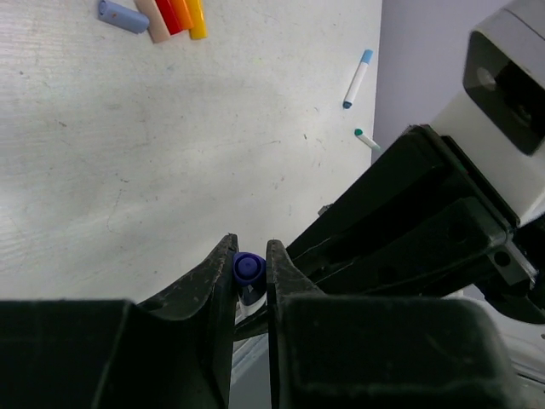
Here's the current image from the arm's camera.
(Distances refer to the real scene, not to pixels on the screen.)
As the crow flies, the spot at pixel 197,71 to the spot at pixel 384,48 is 0.511 metres.
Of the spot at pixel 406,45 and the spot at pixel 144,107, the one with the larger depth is the spot at pixel 406,45.
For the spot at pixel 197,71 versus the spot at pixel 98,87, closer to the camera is the spot at pixel 98,87.
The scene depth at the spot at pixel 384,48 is 0.657 metres.
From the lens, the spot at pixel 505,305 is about 0.231 metres away.
